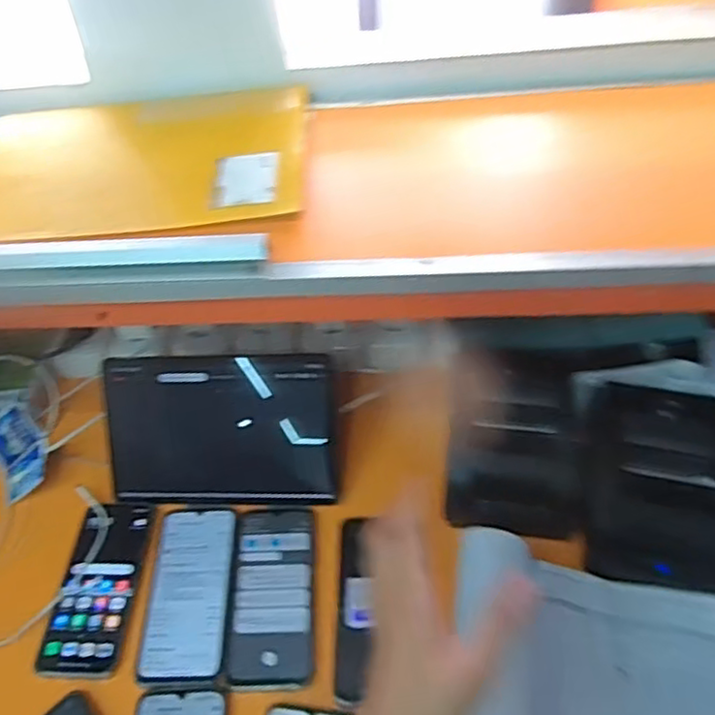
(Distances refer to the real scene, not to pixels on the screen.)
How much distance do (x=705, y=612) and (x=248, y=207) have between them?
1.704 feet

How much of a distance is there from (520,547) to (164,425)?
1.230ft

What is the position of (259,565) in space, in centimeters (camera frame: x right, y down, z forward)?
(-10.0, 20.4, 66.8)

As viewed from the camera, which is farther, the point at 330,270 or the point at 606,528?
the point at 606,528

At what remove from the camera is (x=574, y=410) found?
685mm

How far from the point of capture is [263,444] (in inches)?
27.47

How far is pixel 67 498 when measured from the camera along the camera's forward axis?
0.74 meters

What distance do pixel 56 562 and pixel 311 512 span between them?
0.28 metres

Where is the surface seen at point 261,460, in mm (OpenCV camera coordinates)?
(-104, 107, 701)

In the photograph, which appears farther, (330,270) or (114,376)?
(114,376)

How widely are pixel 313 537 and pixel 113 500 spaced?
223 millimetres

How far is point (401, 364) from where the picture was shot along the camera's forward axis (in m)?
0.83

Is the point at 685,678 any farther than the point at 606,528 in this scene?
No

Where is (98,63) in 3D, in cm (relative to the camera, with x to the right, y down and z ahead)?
(-29.4, -33.3, 69.0)

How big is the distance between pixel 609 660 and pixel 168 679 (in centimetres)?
37.4

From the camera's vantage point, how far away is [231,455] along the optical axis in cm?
70.3

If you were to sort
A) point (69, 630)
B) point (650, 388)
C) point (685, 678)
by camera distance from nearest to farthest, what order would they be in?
point (685, 678) < point (69, 630) < point (650, 388)

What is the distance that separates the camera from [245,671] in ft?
1.98

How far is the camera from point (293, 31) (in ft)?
6.68

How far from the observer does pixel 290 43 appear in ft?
6.69

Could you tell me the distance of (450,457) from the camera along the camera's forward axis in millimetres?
681

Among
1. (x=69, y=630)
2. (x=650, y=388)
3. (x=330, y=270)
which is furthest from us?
(x=650, y=388)

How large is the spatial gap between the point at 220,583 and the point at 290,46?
1856mm
